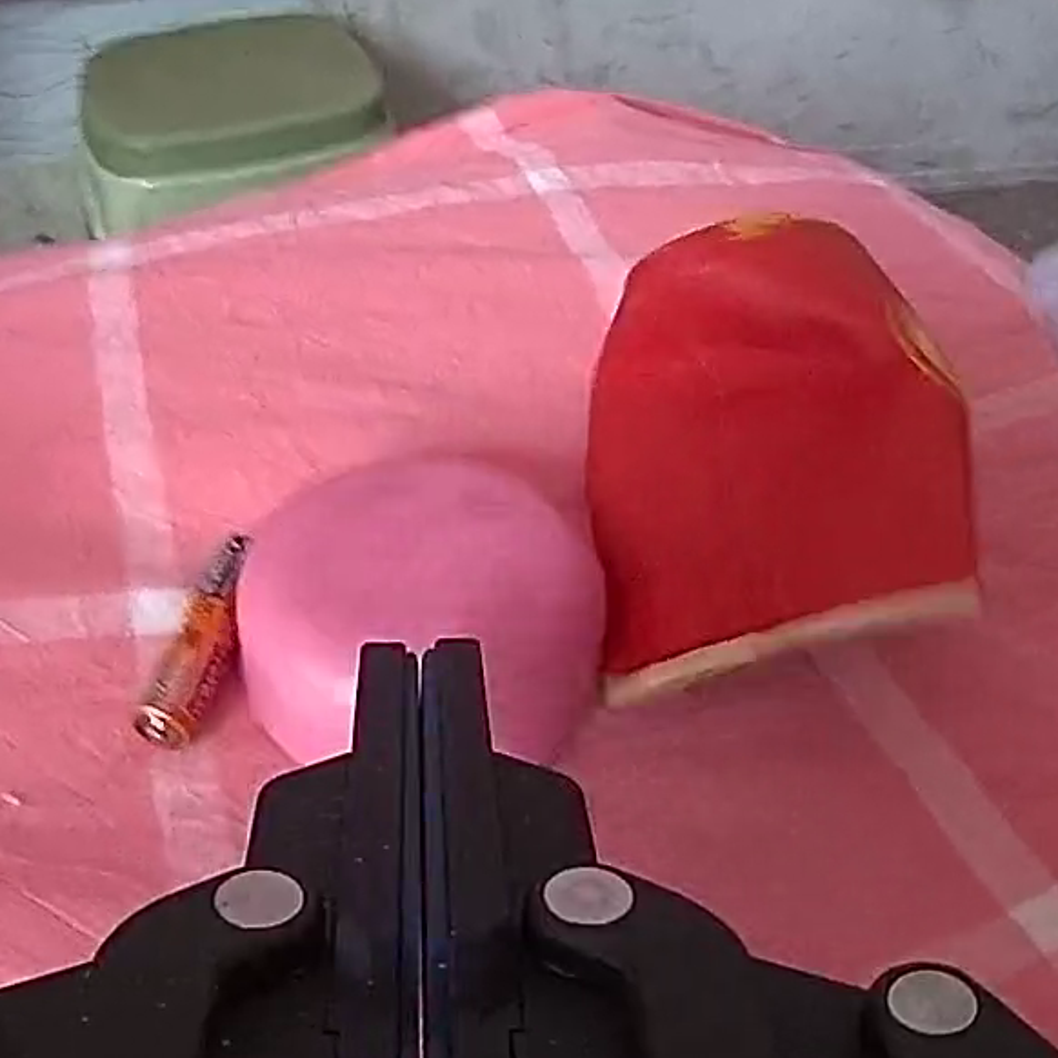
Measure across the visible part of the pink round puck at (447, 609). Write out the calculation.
Physical span ≈ 5.0 cm
Opposite edges: (240, 609), (602, 609)
Span in pixels = 602 - 240 = 362 px
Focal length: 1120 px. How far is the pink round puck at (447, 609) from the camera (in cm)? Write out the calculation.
Distance = focal length * physical span / span in pixels = 1120 * 5.0 / 362 = 15.5 cm
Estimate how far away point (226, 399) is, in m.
0.213
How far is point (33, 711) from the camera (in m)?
0.157
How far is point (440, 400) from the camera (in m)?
0.212
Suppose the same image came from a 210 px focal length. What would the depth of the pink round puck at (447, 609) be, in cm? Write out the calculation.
Distance = focal length * physical span / span in pixels = 210 * 5.0 / 362 = 2.9 cm
